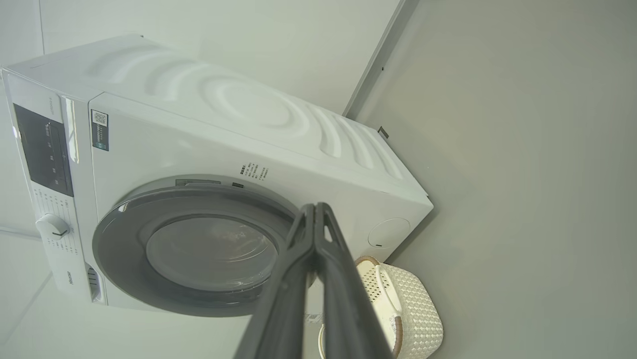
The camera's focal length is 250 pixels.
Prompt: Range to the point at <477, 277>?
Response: Roughly 46.1 cm

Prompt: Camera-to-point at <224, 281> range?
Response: Roughly 65.2 cm

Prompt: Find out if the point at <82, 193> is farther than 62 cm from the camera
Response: No

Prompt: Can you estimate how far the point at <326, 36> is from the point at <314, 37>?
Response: Roughly 4.4 cm

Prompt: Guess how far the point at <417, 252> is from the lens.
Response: Roughly 61.3 cm

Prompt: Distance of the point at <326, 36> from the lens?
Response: Roughly 89.9 cm

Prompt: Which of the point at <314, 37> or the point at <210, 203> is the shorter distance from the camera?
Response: The point at <210, 203>

